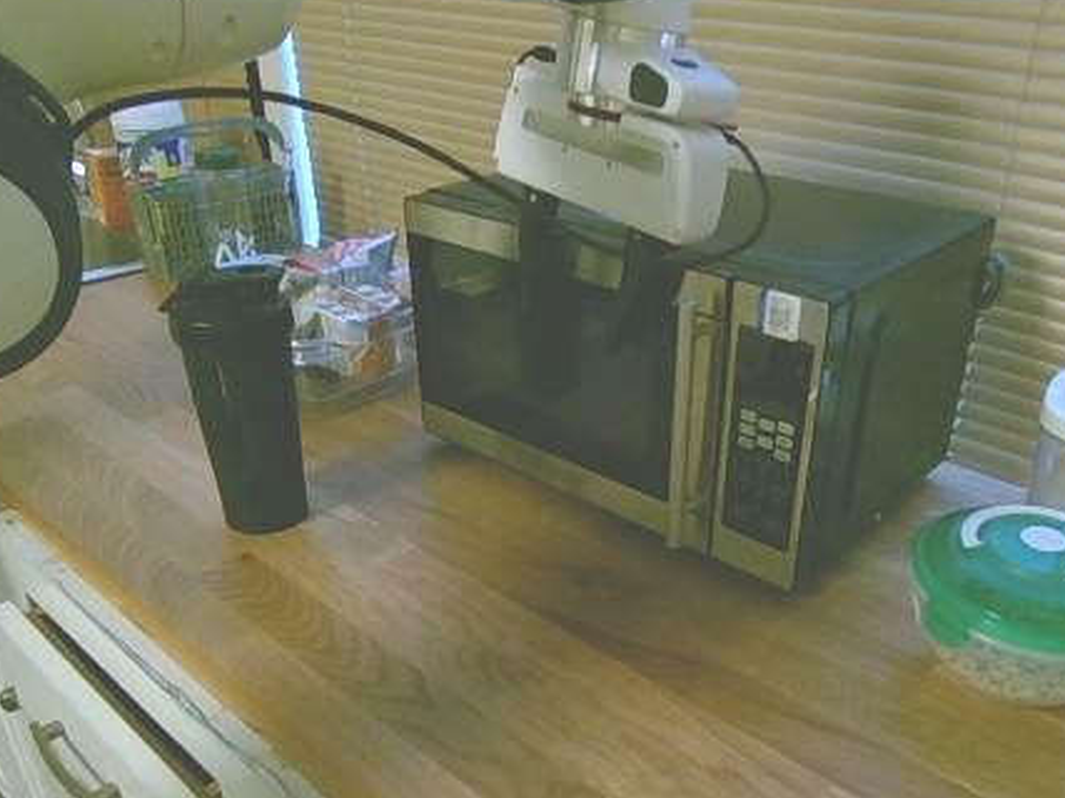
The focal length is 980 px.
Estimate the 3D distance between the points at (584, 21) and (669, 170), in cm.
10.8
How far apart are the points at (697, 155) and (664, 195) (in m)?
0.035
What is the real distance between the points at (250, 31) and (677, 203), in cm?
29.6
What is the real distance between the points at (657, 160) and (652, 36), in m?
0.076
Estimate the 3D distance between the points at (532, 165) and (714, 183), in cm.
15.8
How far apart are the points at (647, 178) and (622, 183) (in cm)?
2.3
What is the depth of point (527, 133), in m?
0.723
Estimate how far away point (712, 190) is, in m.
0.637
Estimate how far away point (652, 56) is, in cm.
61.7
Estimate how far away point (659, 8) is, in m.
0.617
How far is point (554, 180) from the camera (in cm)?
71.3
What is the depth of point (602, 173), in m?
0.678
